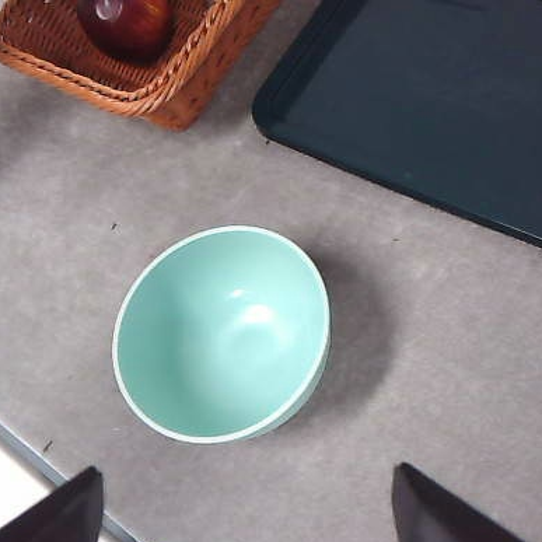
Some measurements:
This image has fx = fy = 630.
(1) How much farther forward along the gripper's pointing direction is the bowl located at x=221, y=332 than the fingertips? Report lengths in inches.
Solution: 9.9 inches forward.
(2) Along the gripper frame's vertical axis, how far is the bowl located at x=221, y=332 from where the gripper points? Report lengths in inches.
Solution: For the arm to point straight at the bowl located at x=221, y=332, its up/down shift in the gripper's own frame is 2.5 inches down.
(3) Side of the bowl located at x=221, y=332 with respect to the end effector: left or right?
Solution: Left, as far as I can tell.
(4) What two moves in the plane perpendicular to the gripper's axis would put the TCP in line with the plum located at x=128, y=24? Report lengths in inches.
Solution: Move 3.2 inches to the left and 4.5 inches up.
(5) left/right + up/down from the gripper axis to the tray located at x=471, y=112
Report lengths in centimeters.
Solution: The sideways and vertical offset from the gripper's axis to the tray located at x=471, y=112 is 13.5 centimeters to the right and 5.9 centimeters up.
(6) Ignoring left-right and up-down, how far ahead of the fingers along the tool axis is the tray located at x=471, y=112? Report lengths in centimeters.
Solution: 29.6 centimeters along the approach axis.
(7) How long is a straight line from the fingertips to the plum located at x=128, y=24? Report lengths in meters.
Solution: Close to 0.408 meters.
